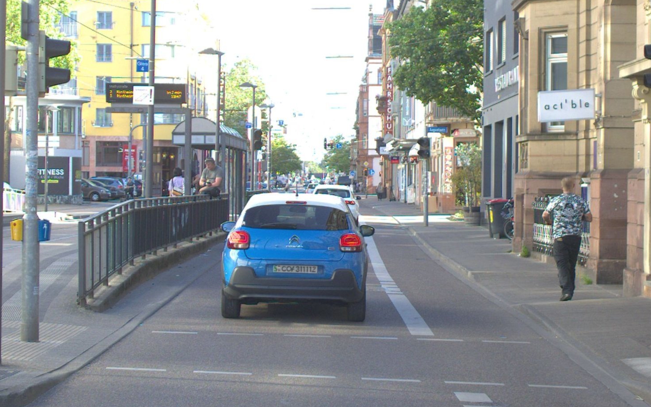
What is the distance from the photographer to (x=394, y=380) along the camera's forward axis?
1173cm

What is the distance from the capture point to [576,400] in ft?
36.0

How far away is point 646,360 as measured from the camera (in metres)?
13.8

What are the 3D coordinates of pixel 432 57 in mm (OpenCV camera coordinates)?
(4216, -5731, 60131)

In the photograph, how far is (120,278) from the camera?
62.5ft

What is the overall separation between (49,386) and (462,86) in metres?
51.2

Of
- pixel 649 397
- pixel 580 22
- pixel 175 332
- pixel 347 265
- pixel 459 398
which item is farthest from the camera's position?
pixel 580 22

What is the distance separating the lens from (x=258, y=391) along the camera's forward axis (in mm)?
10562

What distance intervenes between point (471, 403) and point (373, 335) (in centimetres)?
522

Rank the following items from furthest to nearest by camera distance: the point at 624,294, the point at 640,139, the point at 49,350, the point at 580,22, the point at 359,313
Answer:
the point at 580,22 > the point at 640,139 > the point at 624,294 > the point at 359,313 > the point at 49,350

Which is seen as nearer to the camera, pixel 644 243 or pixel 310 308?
pixel 310 308

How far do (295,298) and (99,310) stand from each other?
7.30ft

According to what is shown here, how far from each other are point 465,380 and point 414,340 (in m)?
3.24

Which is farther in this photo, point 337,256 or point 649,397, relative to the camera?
point 337,256

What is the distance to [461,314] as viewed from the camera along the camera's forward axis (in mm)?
18476

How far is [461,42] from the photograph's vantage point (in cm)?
6127

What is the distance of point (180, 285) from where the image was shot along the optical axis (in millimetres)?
21860

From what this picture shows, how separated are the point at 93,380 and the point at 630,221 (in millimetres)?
15480

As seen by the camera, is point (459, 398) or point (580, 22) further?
point (580, 22)

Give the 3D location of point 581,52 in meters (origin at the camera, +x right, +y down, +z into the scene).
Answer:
(5.30, -3.10, 31.60)

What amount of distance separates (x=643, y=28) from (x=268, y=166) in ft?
97.6

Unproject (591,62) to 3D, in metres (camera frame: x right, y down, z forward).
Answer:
(5.48, -2.91, 31.56)

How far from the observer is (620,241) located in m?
24.6
